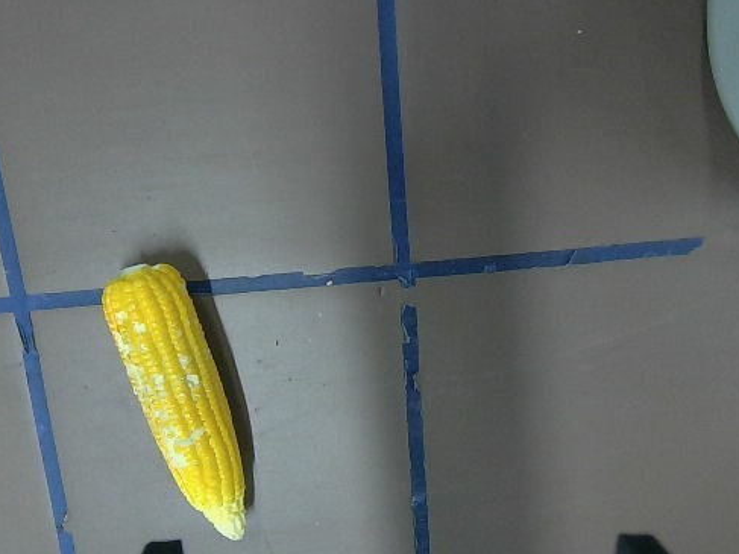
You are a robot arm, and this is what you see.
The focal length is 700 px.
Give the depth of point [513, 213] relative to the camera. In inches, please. 17.0 inches
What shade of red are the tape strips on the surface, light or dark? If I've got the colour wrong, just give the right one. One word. Blue
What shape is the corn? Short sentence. It's long and roughly cylindrical, tapering towards one end.
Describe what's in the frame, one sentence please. A yellow ear of corn lies on a grey-brown surface marked with lines of blue tape, with part of a pale rounded object at the upper right edge.
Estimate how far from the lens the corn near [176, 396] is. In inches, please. 16.1 inches
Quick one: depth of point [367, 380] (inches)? 17.7 inches
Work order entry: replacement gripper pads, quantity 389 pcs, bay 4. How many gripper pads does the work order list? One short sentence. The work order lists 389 pcs.
